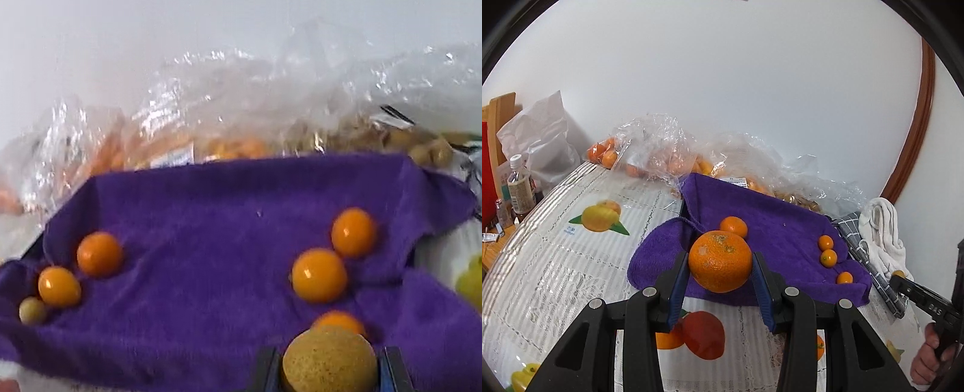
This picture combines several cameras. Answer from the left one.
Q: From this vantage point, how far off is the tan fruit seen at 330,372?
[A] 9.7 cm
[B] 18.3 cm
A: [A]
Q: How far is the purple towel seen at 211,224 from me, looking through this camera?
[A] 17.9 cm
[B] 36.2 cm
A: [B]
Q: Which of the point at 338,232 or the point at 363,81 is the shorter distance from the camera?
[A] the point at 338,232
[B] the point at 363,81
A: [A]
Q: What depth does the camera see the point at 289,44 at?
[A] 38.3 cm
[B] 17.4 cm
A: [A]
Q: Depth reading at the point at 280,190?
[A] 93.2 cm
[B] 58.5 cm
[C] 36.7 cm
A: [C]
Q: Which is nearer to the camera, would you say: the point at 470,229 or the point at 423,363?
[A] the point at 423,363
[B] the point at 470,229
A: [A]
